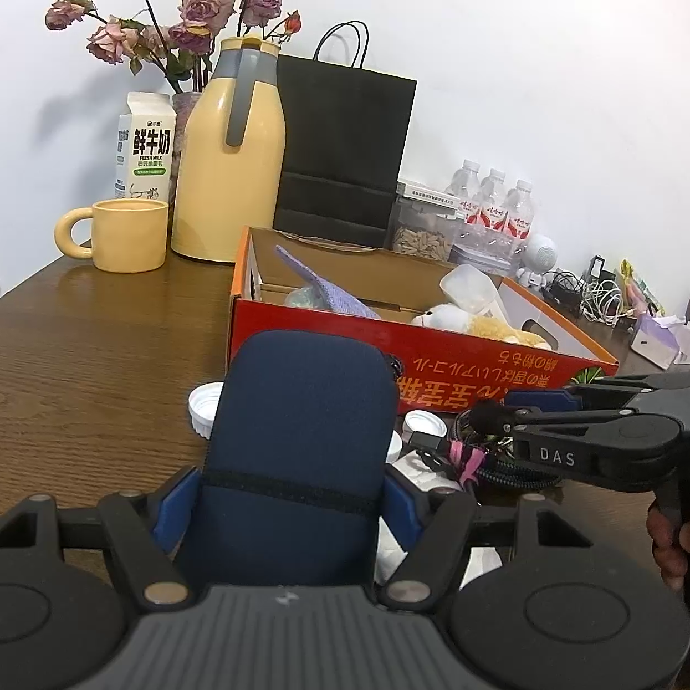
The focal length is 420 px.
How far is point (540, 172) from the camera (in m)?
0.690
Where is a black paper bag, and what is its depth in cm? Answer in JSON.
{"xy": [344, 150], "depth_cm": 59.5}
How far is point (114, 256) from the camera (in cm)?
44.5
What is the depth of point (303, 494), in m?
0.127
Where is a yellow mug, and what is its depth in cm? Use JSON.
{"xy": [131, 236], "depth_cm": 43.8}
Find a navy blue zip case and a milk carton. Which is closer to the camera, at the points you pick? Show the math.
Navy blue zip case: pixel (300, 438), depth: about 13.4 cm
Milk carton: pixel (144, 147), depth: about 52.6 cm
Depths: 13.4 < 52.6
Closer to the camera: navy blue zip case
